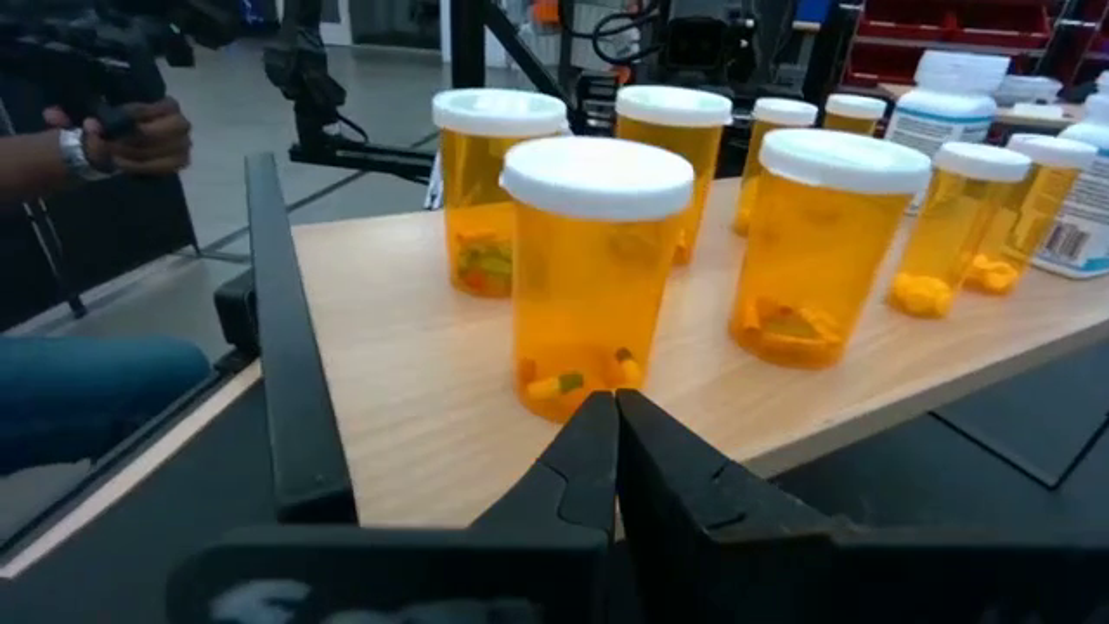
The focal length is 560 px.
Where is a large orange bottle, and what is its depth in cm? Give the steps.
Pixel: (593, 260)
Edge pixels: (513, 282), (669, 272)
Apparent size = √((669 - 513)² + (282 - 272)²) = 156 px
Real size ≈ 3.8 cm
Depth = focal length · real size / apparent size = 560 · 3.8 / 156 = 13.6 cm
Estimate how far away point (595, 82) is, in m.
0.47
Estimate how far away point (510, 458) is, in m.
0.14
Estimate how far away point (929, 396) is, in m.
0.17
